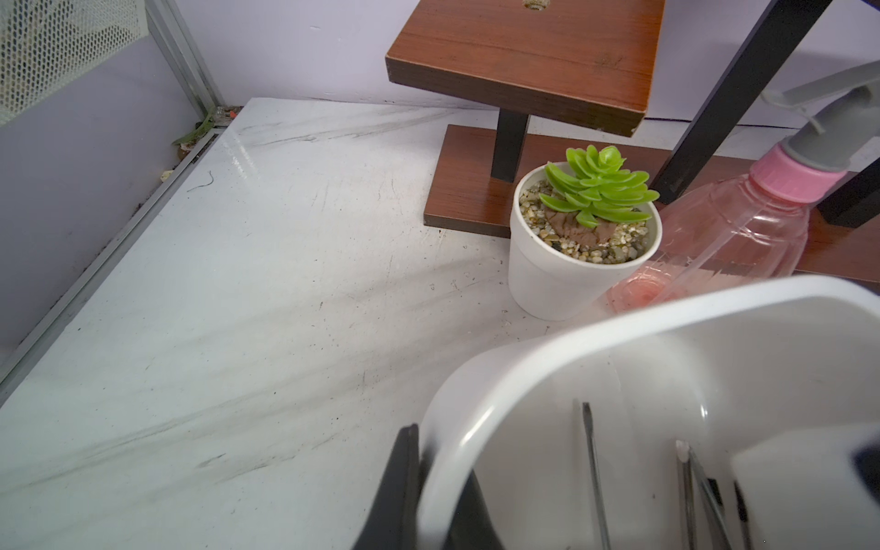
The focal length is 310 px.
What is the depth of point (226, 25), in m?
0.401
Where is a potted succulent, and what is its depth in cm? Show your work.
Position in the image: (585, 220)
Edges: (533, 170), (615, 283)
Apparent size = √((615 - 533)² + (283 - 170)²) = 140 px
Actual size ≈ 9.1 cm
Distance from the camera = focal length × actual size / apparent size = 310 × 9.1 / 140 = 20.1 cm
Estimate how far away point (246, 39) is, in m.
0.410
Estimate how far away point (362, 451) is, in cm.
20.5
